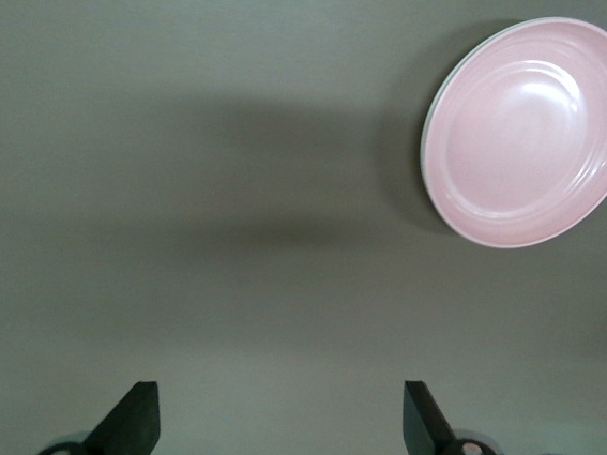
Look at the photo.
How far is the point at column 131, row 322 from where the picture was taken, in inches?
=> That's 16.9 inches.
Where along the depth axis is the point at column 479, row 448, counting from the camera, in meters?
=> 0.101 meters, roughly.
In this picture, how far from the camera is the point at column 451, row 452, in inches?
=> It's 4.0 inches away.
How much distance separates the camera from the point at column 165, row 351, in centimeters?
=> That's 44.9 centimeters.
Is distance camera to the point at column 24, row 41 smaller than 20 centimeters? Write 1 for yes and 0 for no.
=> 0
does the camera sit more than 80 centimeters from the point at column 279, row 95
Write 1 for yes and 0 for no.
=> 0
